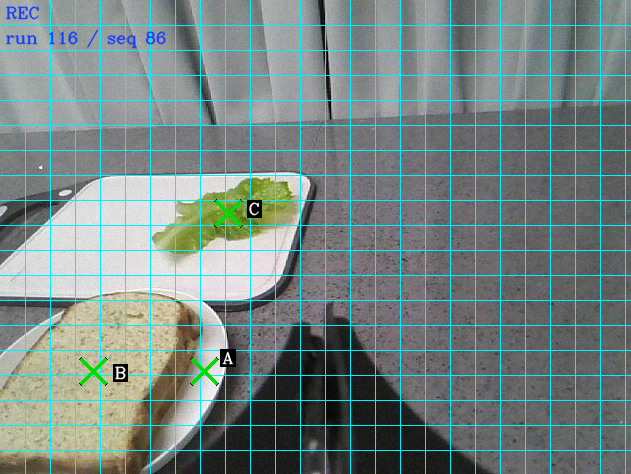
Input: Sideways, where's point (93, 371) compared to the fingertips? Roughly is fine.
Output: 151mm left, approximately.
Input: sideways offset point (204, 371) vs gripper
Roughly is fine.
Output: It's 82mm left.
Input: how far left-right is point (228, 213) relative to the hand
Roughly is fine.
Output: 95mm left.
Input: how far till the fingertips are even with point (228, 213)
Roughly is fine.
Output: Roughly 388mm.
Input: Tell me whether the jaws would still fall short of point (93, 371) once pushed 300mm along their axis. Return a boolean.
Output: false
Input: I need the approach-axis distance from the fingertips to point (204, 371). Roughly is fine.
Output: Still 194mm.
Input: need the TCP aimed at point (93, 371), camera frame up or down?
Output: Direction: down.
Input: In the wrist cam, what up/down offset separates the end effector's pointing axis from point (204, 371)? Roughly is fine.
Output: Just 151mm down.
